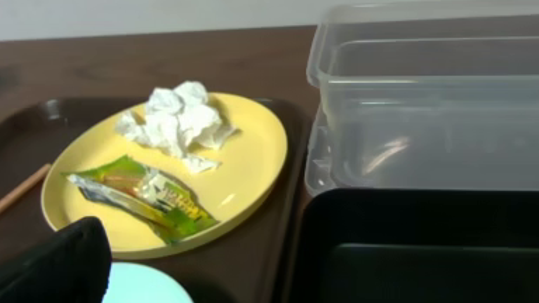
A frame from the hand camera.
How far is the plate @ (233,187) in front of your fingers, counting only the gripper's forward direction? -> About 21.2 centimeters, forward only.
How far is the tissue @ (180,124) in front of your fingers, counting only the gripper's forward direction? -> About 25.3 centimeters, forward only.
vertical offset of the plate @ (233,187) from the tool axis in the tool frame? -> The gripper's vertical error to the plate @ (233,187), expressed in its own frame, is 14.1 centimeters down.
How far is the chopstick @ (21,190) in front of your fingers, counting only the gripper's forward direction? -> About 21.8 centimeters, forward only.
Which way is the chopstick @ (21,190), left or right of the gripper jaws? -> left
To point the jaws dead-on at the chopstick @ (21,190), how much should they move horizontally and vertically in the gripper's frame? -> Move 24.0 centimeters to the left and 14.9 centimeters down.
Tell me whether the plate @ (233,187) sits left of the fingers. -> Yep.
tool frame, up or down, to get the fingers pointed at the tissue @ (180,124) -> In the gripper's frame, pointing straight at the tissue @ (180,124) requires the gripper to move down.
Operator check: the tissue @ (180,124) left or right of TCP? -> Left, no doubt.
